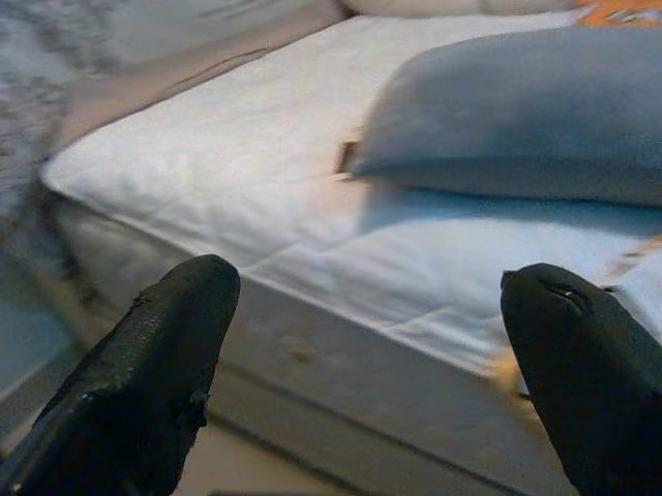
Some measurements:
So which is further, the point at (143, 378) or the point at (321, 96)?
The point at (321, 96) is the farther one.
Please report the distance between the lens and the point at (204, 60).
98.0 centimeters.
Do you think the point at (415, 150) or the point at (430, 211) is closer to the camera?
The point at (415, 150) is nearer the lens.
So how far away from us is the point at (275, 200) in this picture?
Around 53.3 centimeters.
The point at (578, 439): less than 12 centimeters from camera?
yes
